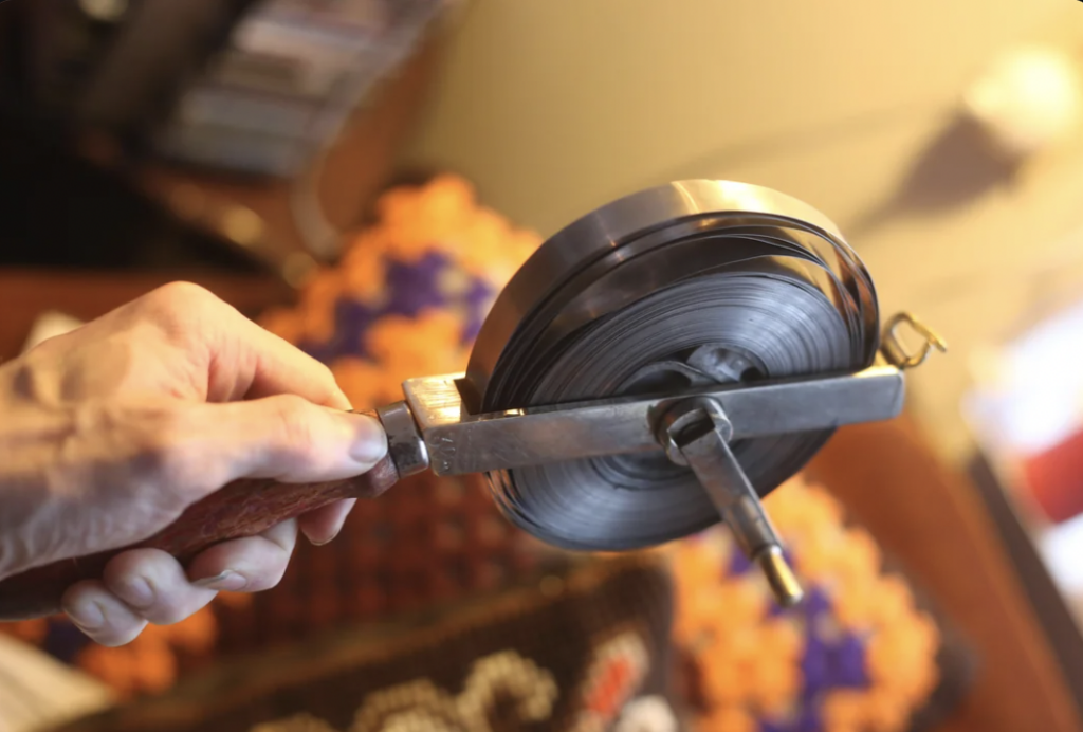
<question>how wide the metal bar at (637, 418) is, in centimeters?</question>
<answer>1.5</answer>
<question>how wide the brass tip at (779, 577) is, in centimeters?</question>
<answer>0.8</answer>
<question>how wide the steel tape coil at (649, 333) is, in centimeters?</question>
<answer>12.0</answer>
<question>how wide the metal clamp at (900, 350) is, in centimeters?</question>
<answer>1.7</answer>
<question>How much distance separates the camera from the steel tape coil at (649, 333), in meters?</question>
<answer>0.348</answer>
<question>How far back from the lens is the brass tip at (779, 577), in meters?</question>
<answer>0.351</answer>
